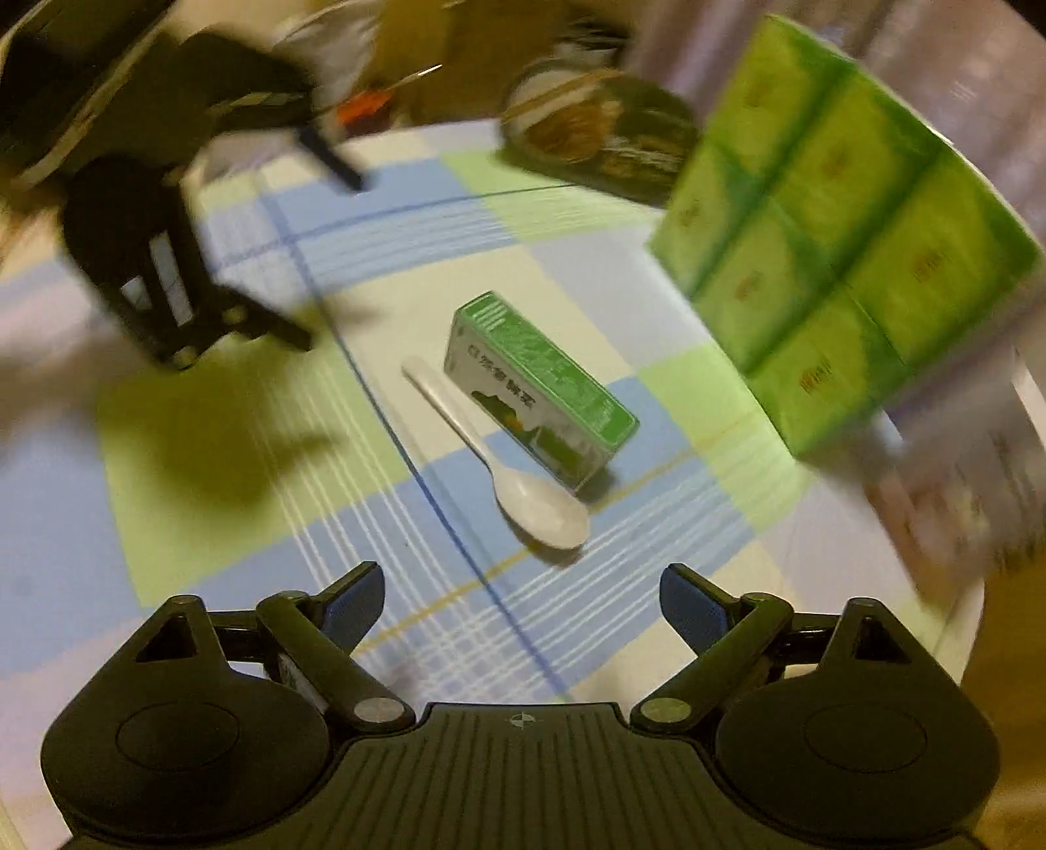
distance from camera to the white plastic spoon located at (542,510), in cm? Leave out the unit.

25.2

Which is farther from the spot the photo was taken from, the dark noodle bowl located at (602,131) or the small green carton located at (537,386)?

dark noodle bowl

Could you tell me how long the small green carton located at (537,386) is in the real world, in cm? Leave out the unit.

11.2

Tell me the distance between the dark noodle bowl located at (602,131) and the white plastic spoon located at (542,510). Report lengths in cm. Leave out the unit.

36.8

